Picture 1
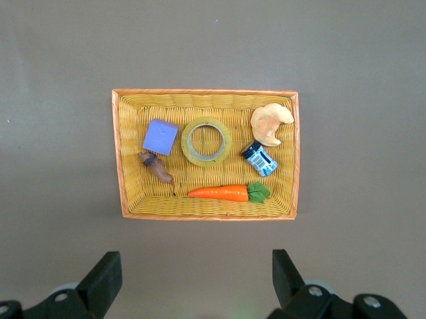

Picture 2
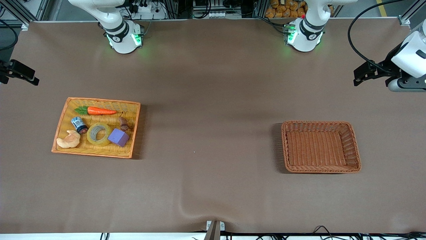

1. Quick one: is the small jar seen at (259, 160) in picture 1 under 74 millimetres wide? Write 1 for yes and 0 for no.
1
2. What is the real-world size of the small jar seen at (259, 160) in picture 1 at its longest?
about 81 millimetres
